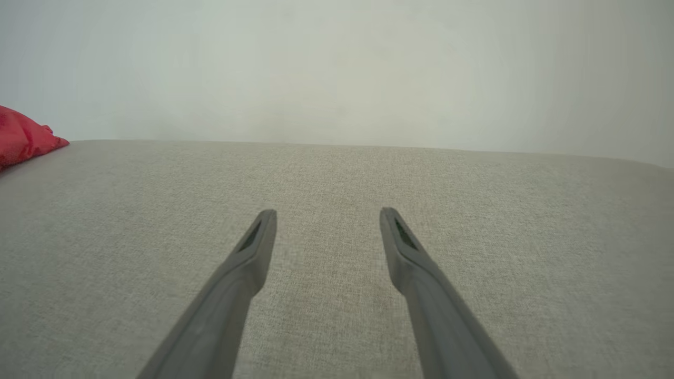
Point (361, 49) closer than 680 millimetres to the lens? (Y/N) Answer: Y
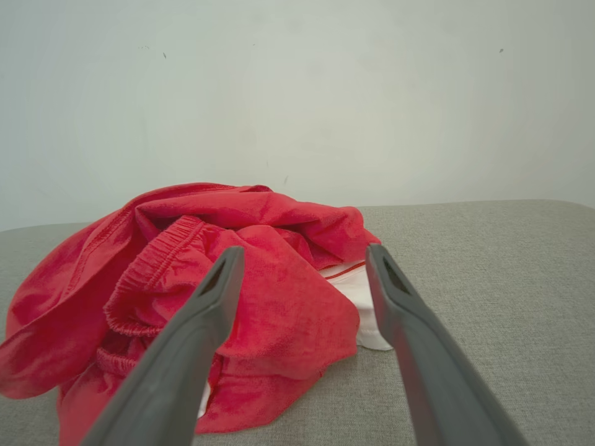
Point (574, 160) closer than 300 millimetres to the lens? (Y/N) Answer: N
